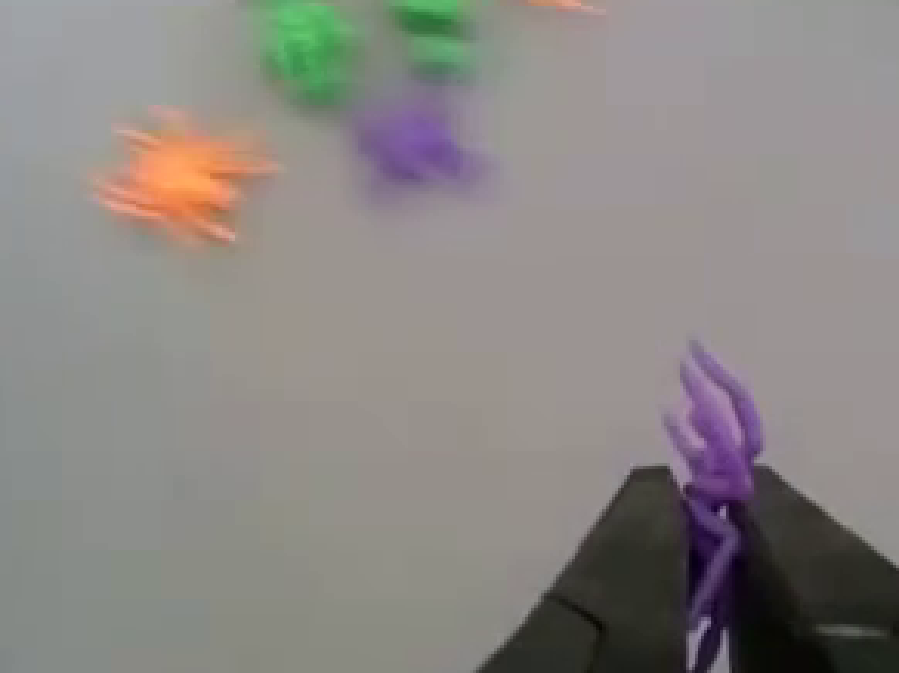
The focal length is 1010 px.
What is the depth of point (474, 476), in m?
0.199
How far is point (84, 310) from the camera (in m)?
0.199
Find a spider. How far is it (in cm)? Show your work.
Location: (177, 192)
Edges: (167, 226), (203, 134)
Span in the image = √((203 − 167)² + (226 − 134)²) = 99 px
Actual span ≈ 2.2 cm
Distance from the camera = focal length × actual span ÷ span in the image = 1010 × 2.2 ÷ 99 = 22.4 cm
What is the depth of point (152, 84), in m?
0.217
